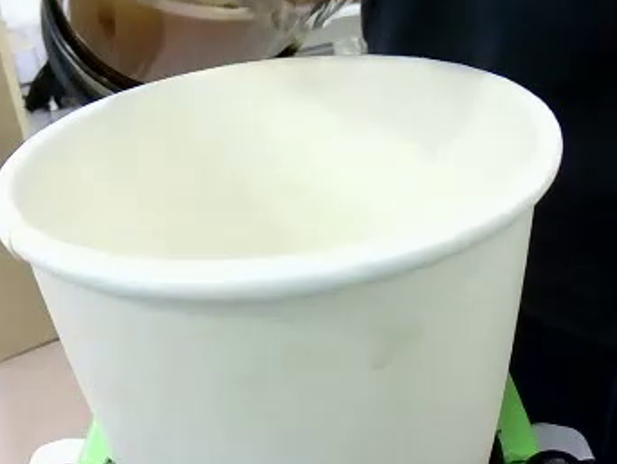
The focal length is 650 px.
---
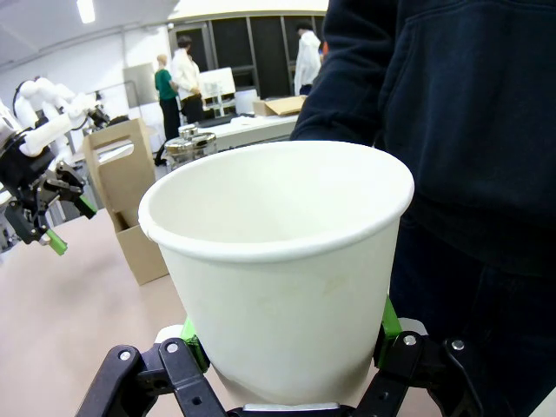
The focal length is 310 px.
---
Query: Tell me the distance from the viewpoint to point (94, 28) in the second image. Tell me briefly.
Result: The depth is 419.1 centimetres.
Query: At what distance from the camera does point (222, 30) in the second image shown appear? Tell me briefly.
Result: Roughly 577.3 centimetres from the viewpoint.
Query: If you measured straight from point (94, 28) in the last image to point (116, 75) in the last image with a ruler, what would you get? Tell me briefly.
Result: Approximately 111.2 centimetres.
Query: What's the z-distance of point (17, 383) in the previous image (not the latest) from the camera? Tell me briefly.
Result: Close to 40.9 centimetres.
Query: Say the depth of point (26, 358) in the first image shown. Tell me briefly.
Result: It's 43.6 centimetres away.
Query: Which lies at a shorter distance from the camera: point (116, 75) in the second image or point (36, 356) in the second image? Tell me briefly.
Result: Point (36, 356) in the second image is closer to the camera.
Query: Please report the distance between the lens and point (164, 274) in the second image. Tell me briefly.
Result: Maybe 45.3 centimetres.
